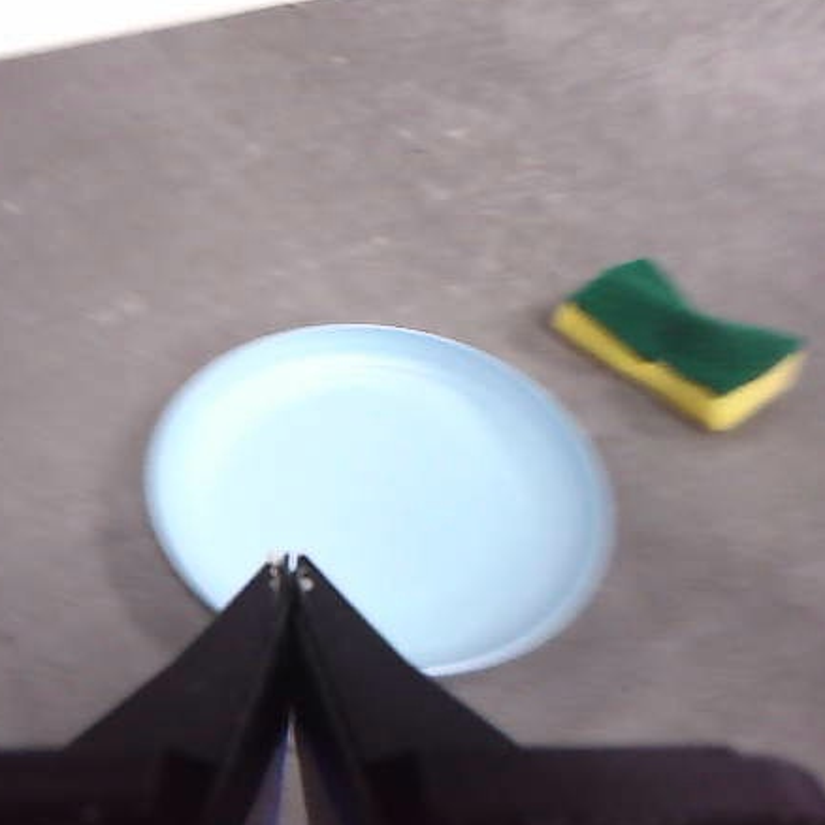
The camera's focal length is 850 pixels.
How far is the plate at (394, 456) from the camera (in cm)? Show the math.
True span ≈ 21.0 cm
Opposite edges: (158, 421), (607, 556)
Span in pixels = √((607 − 158)² + (556 − 421)²) = 469 px
Depth = focal length × true span / span in pixels = 850 × 21.0 / 469 = 38.1 cm
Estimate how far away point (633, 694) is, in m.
0.342
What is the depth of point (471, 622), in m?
0.355
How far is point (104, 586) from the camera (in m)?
0.367
